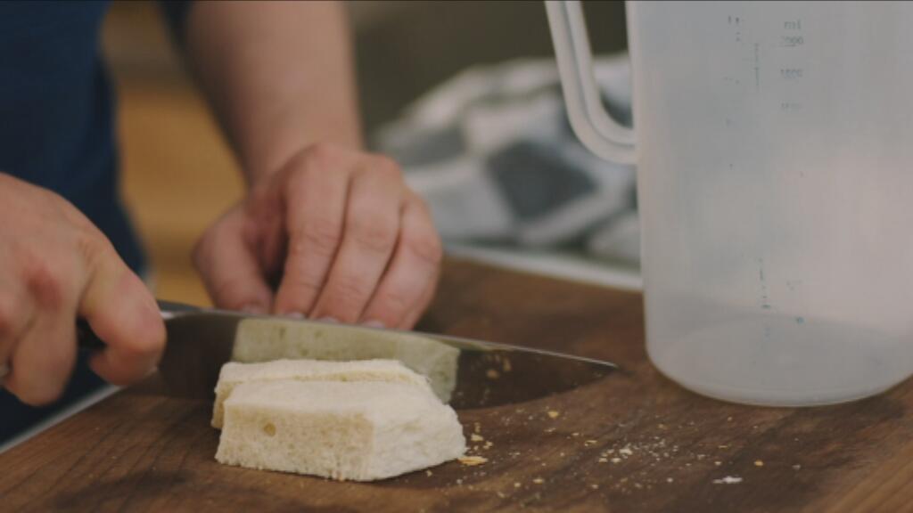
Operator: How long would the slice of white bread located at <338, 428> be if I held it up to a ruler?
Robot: 3.4 inches.
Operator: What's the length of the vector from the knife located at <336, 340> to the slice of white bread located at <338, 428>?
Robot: 2.9 inches.
